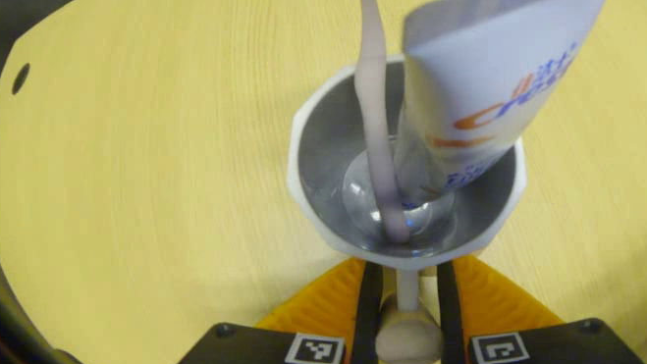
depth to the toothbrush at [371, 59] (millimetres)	106
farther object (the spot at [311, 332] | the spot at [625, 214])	spot at [625, 214]
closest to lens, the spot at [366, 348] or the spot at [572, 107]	spot at [366, 348]
